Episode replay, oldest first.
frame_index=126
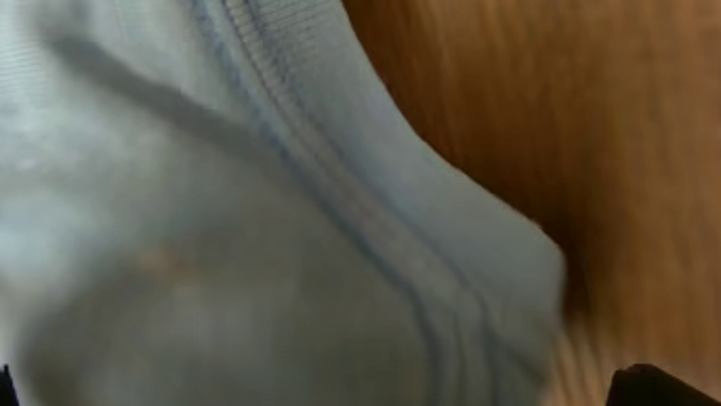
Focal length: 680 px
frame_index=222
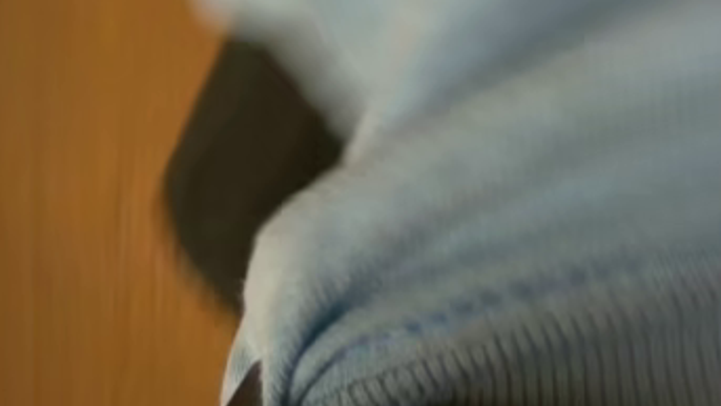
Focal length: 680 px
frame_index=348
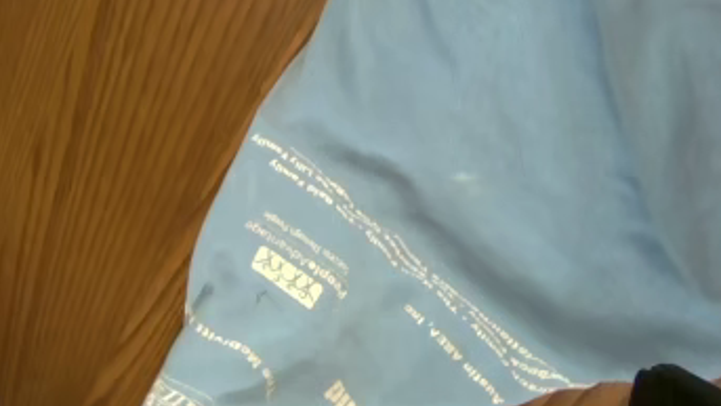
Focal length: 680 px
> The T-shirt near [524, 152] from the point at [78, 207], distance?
28.7 centimetres.
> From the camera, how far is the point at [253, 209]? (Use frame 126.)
11.4 centimetres.
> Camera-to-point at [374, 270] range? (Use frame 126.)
11.5 centimetres.
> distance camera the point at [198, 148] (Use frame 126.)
11.2 centimetres.
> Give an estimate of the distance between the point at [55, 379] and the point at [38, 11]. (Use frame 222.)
21.2 centimetres.
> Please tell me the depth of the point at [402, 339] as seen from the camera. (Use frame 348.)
31.8 centimetres.
